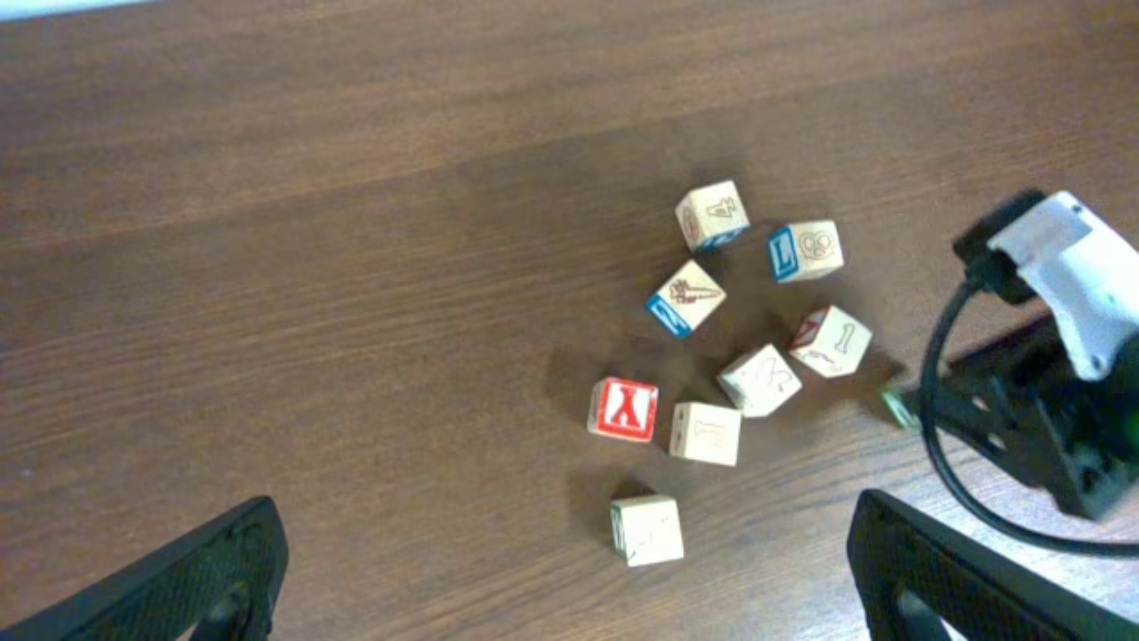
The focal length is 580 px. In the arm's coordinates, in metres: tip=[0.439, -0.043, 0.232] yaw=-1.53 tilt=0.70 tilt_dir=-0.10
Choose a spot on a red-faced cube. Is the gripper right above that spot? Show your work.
Red-faced cube: pixel (623, 408)
Going straight down, the gripper lands at: (519, 477)
Offset right in the picture ≈ 0.055 m
Offset up in the picture ≈ 0.038 m
Picture right, in the arm's axes = (cos(yaw), sin(yaw)) = (cos(-1.53), sin(-1.53)) = (0.041, -0.999)
Picture up, in the arm's axes = (-sin(yaw), cos(yaw)) = (0.999, 0.041)
Move = offset right * picture right + offset up * picture up = 0.055 * (0.041, -0.999) + 0.038 * (0.999, 0.041) = (0.040, -0.053) m
Goal = tip + move = (0.439, -0.043) + (0.040, -0.053) = (0.479, -0.096) m
Distance to move = sqrt(0.040^2 + (-0.053)^2) = 0.066 m
Lined up (within 0.02 m)? 0.066 >= 0.02, so no
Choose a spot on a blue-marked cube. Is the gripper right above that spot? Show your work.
Blue-marked cube: pixel (689, 296)
Going straight down, the gripper lands at: (519, 477)
Offset right in the picture ≈ 0.093 m
Offset up in the picture ≈ 0.102 m
Picture right, in the arm's axes = (cos(yaw), sin(yaw)) = (cos(-1.53), sin(-1.53)) = (0.041, -0.999)
Picture up, in the arm's axes = (-sin(yaw), cos(yaw)) = (0.999, 0.041)
Move = offset right * picture right + offset up * picture up = 0.093 * (0.041, -0.999) + 0.102 * (0.999, 0.041) = (0.106, -0.089) m
Goal = tip + move = (0.439, -0.043) + (0.106, -0.089) = (0.545, -0.132) m
Distance to move = sqrt(0.106^2 + (-0.089)^2) = 0.138 m
Lined up (within 0.02 m)? 0.138 >= 0.02, so no
